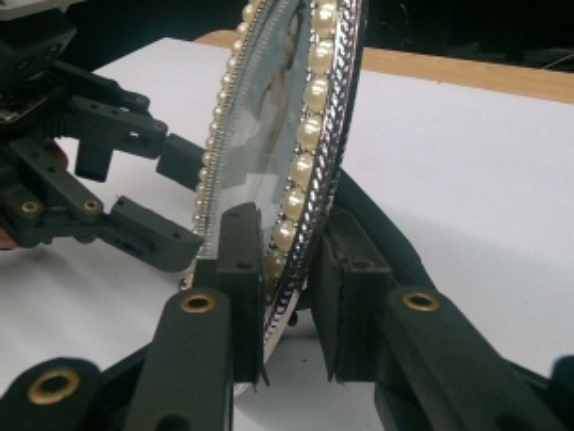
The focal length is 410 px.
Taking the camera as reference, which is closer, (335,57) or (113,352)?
(335,57)

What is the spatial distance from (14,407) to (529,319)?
8.35 inches

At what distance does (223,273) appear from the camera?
0.074m

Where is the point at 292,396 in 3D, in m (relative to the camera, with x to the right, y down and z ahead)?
(0.002, 0.079, 0.180)

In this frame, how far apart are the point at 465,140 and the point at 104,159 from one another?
0.248 m

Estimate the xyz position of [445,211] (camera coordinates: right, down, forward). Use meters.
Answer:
(0.094, -0.002, 0.257)

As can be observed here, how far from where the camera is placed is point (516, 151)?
0.293m

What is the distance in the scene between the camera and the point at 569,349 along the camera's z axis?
18.9 centimetres

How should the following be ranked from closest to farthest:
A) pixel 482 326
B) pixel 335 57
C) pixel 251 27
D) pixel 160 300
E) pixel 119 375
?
pixel 119 375, pixel 335 57, pixel 251 27, pixel 482 326, pixel 160 300

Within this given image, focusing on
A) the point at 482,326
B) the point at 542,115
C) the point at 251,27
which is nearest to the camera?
the point at 251,27

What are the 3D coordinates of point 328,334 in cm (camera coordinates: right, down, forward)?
(0.8, 2.4, 8.4)

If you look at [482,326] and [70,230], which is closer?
[70,230]

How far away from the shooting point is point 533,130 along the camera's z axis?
0.309 metres

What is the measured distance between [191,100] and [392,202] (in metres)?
0.242

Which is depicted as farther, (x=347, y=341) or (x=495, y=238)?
(x=495, y=238)

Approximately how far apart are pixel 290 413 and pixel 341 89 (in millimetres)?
142

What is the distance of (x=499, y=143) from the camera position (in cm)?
30.2

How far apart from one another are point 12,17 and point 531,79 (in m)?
0.420

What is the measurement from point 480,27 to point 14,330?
5.849 feet

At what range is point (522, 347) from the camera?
7.49 inches

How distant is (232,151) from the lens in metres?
0.166

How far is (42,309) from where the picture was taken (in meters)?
0.225

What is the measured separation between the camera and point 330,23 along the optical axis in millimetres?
83
